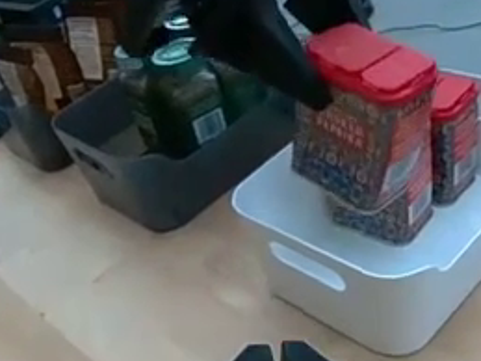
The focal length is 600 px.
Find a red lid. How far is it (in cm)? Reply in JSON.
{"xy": [368, 64], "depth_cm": 30.5}
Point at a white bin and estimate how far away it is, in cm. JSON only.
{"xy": [381, 289], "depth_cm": 32.1}
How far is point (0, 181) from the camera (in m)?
0.648
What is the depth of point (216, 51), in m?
0.326
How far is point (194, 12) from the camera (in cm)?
30.7
